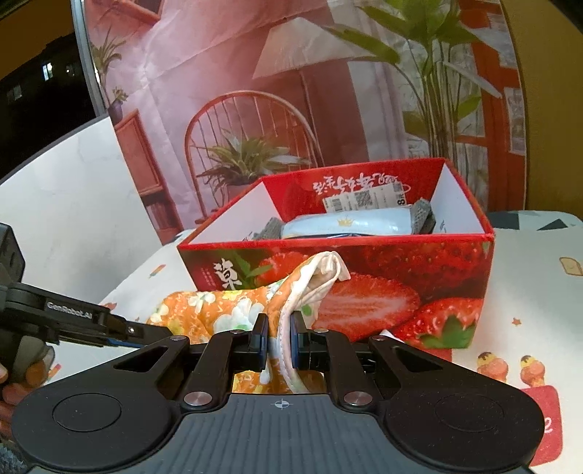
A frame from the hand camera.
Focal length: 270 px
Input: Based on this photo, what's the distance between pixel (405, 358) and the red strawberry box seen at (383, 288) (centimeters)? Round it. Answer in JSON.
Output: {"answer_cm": 15}
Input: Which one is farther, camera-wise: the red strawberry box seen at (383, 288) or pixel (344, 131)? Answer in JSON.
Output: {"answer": "pixel (344, 131)"}
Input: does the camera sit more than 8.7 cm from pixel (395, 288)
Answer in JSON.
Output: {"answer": true}
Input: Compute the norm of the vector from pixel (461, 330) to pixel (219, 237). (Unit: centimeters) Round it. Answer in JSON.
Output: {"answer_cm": 30}
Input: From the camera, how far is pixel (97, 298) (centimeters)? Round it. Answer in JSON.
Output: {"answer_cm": 108}
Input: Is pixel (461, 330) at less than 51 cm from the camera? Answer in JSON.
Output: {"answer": true}
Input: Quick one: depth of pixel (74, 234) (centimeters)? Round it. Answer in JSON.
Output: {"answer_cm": 98}
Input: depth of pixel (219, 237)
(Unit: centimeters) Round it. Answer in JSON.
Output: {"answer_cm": 35}
